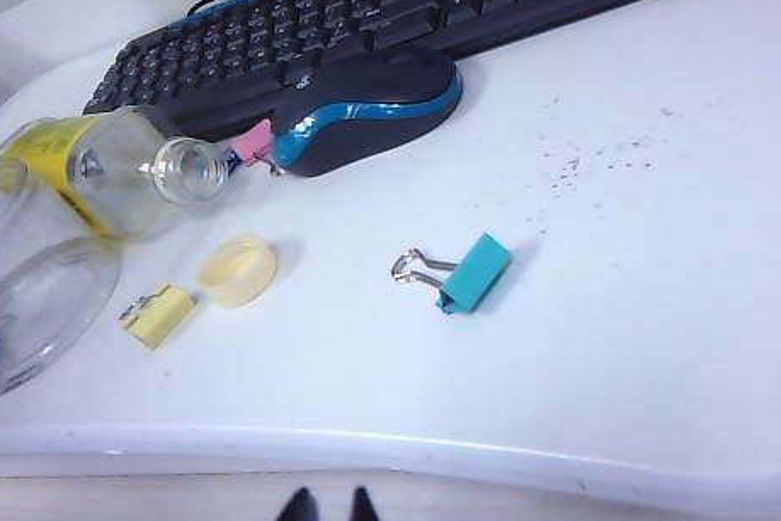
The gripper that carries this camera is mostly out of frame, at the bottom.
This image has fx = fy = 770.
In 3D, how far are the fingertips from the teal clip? 15.7 centimetres
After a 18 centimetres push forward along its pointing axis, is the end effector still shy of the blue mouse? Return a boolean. true
